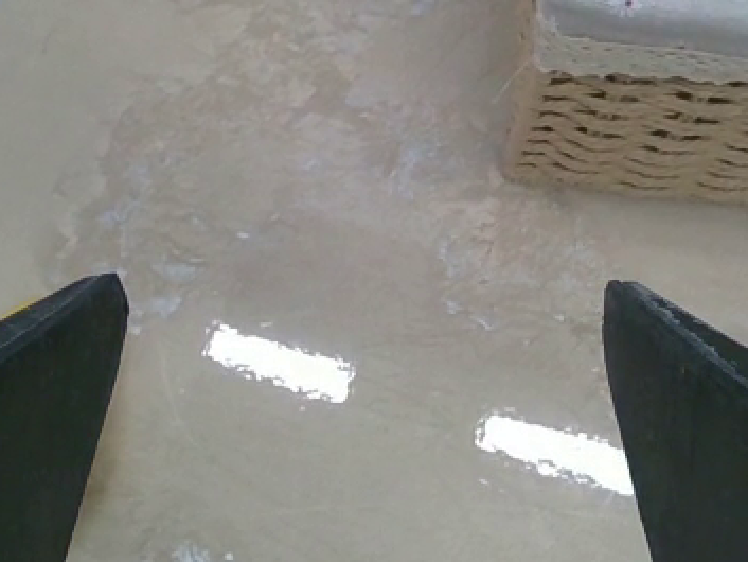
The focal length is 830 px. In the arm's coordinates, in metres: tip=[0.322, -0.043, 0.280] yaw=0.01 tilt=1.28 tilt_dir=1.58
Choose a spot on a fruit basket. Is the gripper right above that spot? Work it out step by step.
Fruit basket: pixel (653, 92)
Spot straight below the gripper: (389, 458)
Error right in the image ≈ 0.110 m
Error up in the image ≈ 0.130 m
Image right, in the arm's axes = (cos(yaw), sin(yaw)) = (cos(0.01), sin(0.01)) = (1.000, 0.010)
Image up, in the arm's axes = (-sin(yaw), cos(yaw)) = (-0.010, 1.000)
Move = error right · image right + error up · image up = 0.110 · (1.000, 0.010) + 0.130 · (-0.010, 1.000) = (0.109, 0.131) m
Target = tip + move = (0.322, -0.043) + (0.109, 0.131) = (0.431, 0.088) m
Distance to move = √(0.109² + 0.131²) = 0.170 m
Lined up (within 0.02 m)? 0.170 ≥ 0.02, so no
